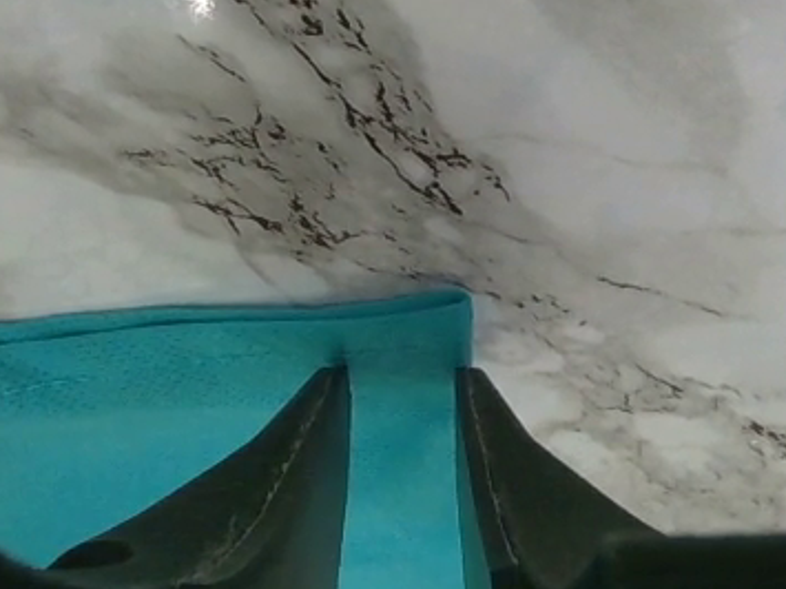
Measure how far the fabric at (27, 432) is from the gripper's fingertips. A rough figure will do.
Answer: 7 centimetres
